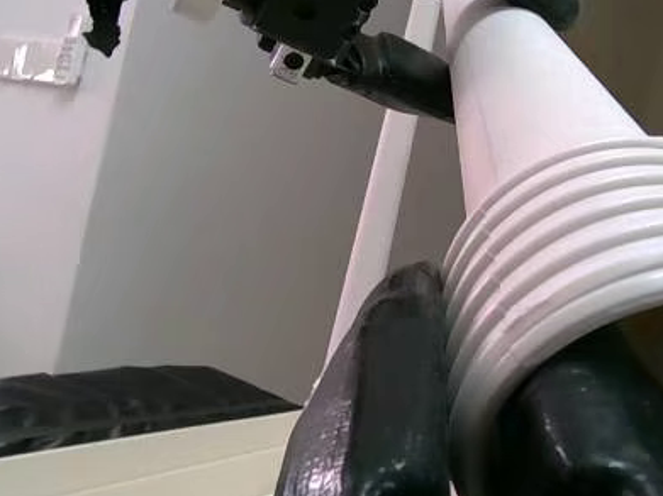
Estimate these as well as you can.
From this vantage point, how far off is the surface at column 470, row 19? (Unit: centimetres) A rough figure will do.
The surface at column 470, row 19 sits about 20 cm away.
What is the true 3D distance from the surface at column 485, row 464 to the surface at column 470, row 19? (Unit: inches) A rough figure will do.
Best guess: 6 in.
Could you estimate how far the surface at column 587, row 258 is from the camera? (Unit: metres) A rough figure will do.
Close to 0.06 m.
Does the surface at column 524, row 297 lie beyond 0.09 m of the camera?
no
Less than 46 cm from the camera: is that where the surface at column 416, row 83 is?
yes
